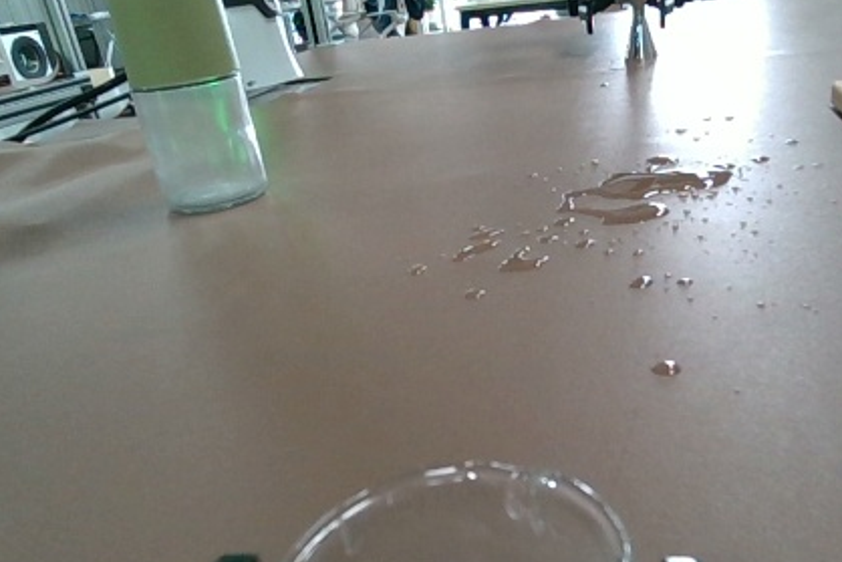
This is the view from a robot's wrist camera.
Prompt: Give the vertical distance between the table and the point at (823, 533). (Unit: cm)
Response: 0.0 cm

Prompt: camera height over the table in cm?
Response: 13.5 cm

